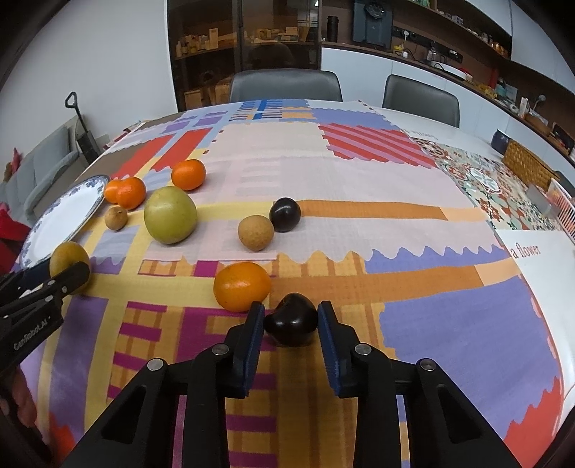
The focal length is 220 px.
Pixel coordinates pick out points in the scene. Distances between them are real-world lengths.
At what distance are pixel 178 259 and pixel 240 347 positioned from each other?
0.12 metres

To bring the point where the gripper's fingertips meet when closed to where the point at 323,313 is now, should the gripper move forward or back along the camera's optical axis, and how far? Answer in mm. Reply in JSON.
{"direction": "back", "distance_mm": 27}

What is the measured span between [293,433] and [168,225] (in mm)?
166

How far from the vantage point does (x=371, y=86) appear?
88.9 cm

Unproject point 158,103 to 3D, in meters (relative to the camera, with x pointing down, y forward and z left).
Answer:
(-1.079, 1.175, 0.991)

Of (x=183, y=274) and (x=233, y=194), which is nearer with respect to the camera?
(x=183, y=274)

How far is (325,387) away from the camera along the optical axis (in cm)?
10.6

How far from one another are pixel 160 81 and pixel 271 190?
167.5cm

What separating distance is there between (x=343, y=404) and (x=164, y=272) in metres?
0.16

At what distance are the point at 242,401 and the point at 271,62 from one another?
143.4cm

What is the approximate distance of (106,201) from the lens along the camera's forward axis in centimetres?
22.6

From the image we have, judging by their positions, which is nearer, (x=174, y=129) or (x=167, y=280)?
(x=167, y=280)

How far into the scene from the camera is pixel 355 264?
0.16 m

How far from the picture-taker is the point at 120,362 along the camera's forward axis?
0.10m

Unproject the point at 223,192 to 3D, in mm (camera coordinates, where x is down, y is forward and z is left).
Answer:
(-59, 224, 72)

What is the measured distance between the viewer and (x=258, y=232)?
0.516 ft

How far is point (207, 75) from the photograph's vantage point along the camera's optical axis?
980mm

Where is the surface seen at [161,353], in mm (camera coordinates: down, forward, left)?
(68, 114, 83)

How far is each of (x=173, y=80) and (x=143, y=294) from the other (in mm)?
1353

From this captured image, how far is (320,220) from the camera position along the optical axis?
0.20m

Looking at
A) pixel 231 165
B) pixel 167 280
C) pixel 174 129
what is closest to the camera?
pixel 167 280

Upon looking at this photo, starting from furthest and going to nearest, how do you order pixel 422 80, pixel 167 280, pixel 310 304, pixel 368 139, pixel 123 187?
pixel 422 80, pixel 368 139, pixel 123 187, pixel 167 280, pixel 310 304

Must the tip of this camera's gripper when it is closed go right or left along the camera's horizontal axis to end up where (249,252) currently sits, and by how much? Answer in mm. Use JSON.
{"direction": "left", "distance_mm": 34}

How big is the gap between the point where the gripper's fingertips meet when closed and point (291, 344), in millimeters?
22

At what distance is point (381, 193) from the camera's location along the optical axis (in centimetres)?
22.7

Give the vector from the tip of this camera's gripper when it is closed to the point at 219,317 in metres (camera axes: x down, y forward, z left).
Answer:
(0.008, 0.005, 0.047)

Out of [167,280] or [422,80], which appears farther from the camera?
[422,80]
